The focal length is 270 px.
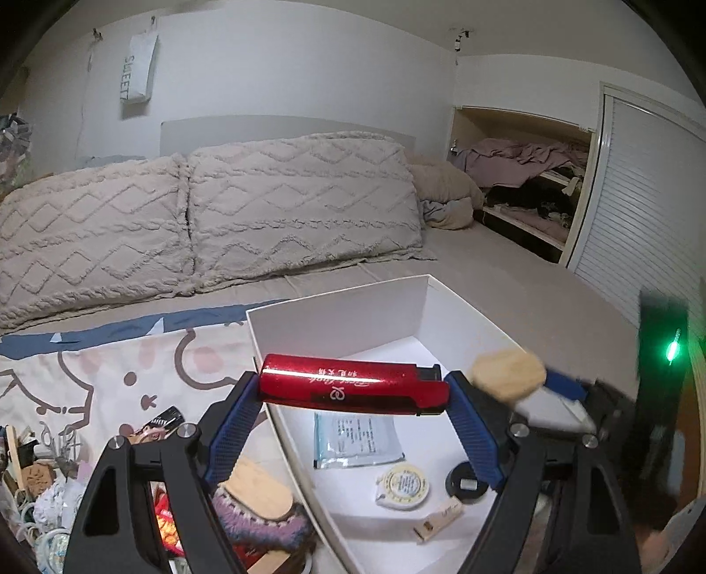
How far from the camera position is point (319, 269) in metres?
0.65

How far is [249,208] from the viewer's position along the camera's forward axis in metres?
0.58

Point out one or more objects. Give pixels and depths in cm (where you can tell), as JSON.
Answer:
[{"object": "red packet", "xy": [168, 526]}, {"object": "round yellow-rimmed tape measure", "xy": [402, 486], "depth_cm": 22.2}, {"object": "cartoon-print cloth", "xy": [110, 380]}, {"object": "red lighter", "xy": [353, 389], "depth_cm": 10.4}, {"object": "black round disc", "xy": [466, 481], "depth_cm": 22.2}, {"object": "small tan box", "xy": [439, 521], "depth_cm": 18.6}]

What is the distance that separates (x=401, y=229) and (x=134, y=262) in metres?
0.70

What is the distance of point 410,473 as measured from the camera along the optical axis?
23.4 centimetres

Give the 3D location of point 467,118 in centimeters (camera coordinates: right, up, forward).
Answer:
(65.0, 102.6, 114.8)

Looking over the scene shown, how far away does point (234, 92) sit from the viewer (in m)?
0.72

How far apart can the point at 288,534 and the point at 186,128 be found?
3.802 ft

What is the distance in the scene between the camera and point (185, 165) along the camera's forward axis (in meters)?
0.55

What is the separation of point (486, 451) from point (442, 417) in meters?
0.28

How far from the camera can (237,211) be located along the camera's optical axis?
57.4 centimetres

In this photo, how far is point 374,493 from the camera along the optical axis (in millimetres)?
229

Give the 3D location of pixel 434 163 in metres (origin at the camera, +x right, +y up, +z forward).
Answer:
(0.371, 0.622, 1.046)

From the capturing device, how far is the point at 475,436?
0.08 metres

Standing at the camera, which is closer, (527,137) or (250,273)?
(250,273)

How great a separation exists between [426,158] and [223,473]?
4.205ft

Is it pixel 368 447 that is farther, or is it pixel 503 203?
pixel 503 203

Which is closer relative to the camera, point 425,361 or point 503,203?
point 425,361
